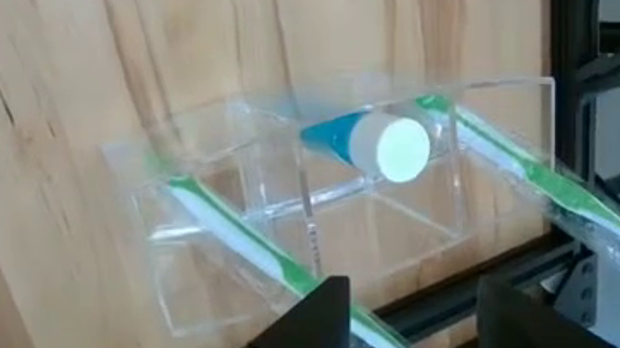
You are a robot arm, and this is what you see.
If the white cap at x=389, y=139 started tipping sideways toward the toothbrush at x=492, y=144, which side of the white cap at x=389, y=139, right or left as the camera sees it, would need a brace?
right
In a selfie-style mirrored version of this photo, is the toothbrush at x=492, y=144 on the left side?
yes
